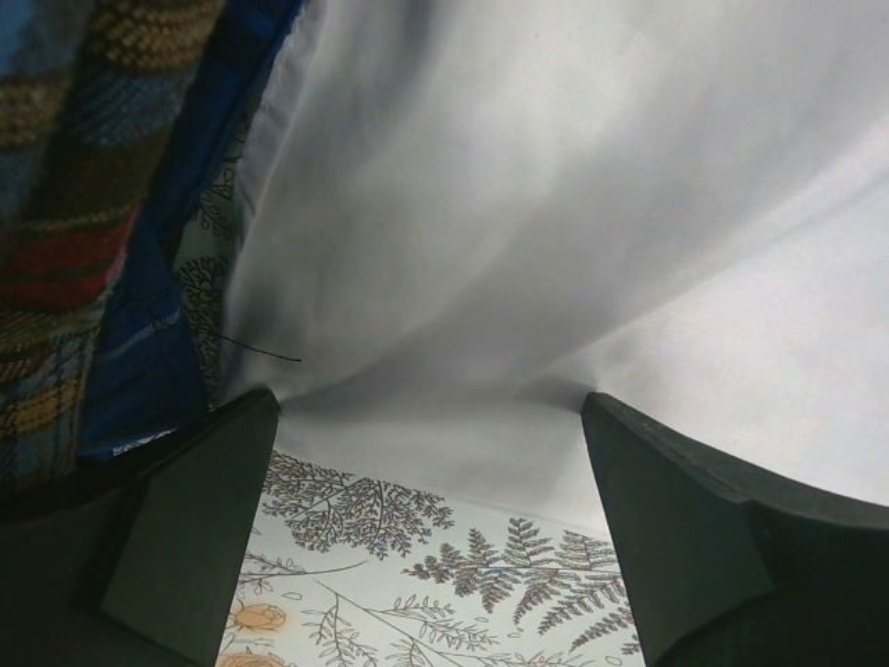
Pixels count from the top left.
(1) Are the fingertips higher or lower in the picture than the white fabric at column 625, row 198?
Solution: lower
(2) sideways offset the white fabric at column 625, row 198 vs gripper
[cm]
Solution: right 4.4 cm
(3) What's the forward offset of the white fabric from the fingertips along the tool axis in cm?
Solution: 2.1 cm
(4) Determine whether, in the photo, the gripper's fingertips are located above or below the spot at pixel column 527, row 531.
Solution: above
